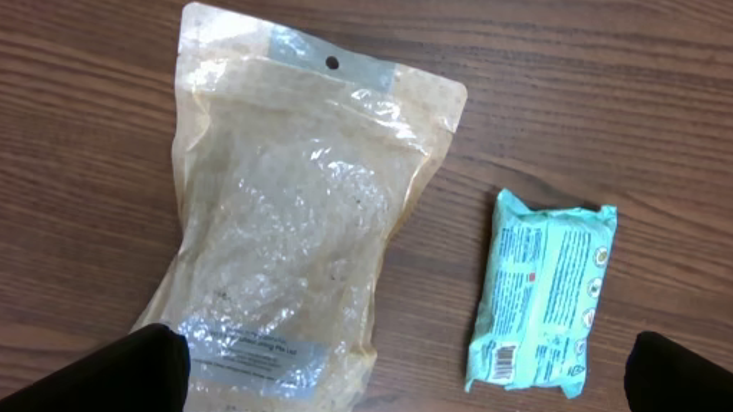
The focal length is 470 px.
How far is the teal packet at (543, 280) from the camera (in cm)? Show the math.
Real size ≈ 11.6 cm
Edges: (524, 388), (557, 210)
Apparent size = √((557 - 524)² + (388 - 210)²) = 181 px
Depth = focal length × real size / apparent size = 470 × 11.6 / 181 = 30.1 cm
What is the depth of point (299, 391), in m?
0.258
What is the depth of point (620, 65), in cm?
30.1
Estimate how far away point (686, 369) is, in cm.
7.7
